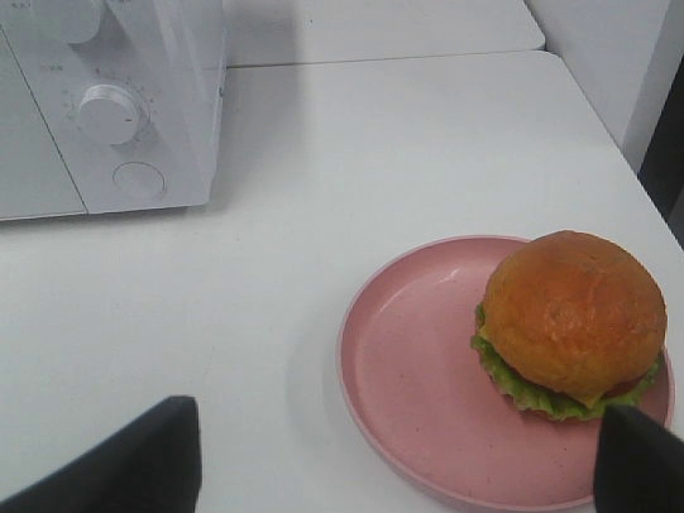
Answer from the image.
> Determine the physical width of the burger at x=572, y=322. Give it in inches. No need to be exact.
4 inches
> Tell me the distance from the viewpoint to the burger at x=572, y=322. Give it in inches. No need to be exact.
12 inches
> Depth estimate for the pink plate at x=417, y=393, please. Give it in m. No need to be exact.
0.38 metres
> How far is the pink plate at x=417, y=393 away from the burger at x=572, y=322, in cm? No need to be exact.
11 centimetres
